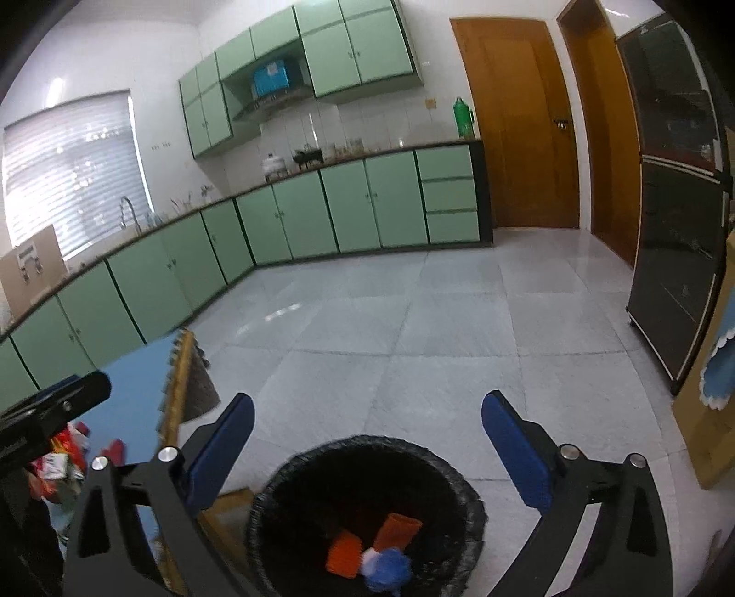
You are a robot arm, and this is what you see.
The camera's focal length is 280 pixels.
> which of pixel (234,288) and the bin located at (367,441) does the camera see from farther away
(A) pixel (234,288) (B) the bin located at (367,441)
(A)
> which of the orange packets located at (398,530) and pixel (501,380) does the camera see from farther away
(A) pixel (501,380) (B) the orange packets located at (398,530)
(A)
> which of pixel (549,303) and pixel (127,298) does the camera see from farther away
(A) pixel (127,298) (B) pixel (549,303)
(A)
> which of pixel (398,264) and pixel (280,211) does the camera see from farther away
(A) pixel (398,264) (B) pixel (280,211)
(B)
> what is distance of pixel (140,269) to the camera
(A) 12.38 m (B) 6.02 m (C) 2.93 m (D) 1.42 m
(D)
> For the log: distance between the bin located at (367,441) and the orange packets located at (398,530)?
(A) 0.22 m (B) 0.05 m (C) 0.10 m (D) 0.47 m
(A)
